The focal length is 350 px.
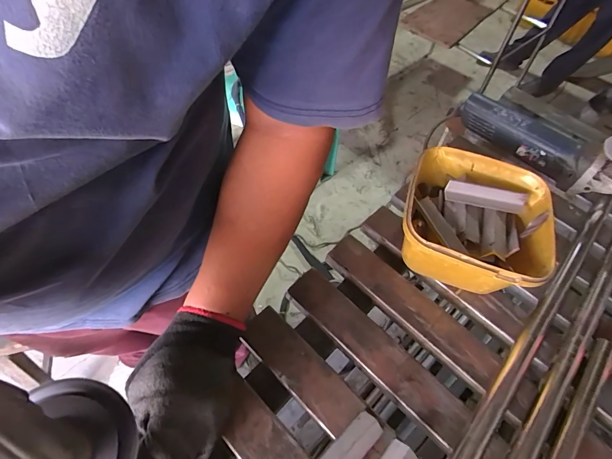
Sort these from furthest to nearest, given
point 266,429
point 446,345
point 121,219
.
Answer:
point 446,345 > point 266,429 > point 121,219

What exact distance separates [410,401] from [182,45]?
37.8 centimetres

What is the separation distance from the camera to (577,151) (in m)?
0.51

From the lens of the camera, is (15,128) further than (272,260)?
No

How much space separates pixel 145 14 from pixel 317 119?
0.17 m

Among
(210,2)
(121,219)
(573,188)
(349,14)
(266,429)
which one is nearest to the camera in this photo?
(210,2)

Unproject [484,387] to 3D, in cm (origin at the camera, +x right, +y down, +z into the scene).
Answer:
(19.6, 17.4, 37.4)

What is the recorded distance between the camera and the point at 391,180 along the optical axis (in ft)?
5.76

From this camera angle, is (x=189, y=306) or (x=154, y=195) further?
(x=189, y=306)

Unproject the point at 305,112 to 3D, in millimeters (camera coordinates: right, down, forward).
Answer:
(0, -101, 300)

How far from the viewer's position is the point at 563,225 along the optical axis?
1.653 feet

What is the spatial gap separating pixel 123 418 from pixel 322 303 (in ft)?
0.77

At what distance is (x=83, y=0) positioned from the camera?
14.0cm

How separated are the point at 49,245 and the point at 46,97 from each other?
0.411 ft

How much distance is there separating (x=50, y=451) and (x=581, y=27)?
295.7 centimetres

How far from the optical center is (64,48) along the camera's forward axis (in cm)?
15.0

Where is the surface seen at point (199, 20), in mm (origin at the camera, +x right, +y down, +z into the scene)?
(-53, -104, 173)

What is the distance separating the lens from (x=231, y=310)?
0.36 m

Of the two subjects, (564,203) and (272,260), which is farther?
(564,203)

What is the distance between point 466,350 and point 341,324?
0.482 feet

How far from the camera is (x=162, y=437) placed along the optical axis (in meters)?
0.27

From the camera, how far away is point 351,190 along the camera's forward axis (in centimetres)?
171.8

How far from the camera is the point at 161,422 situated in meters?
0.27
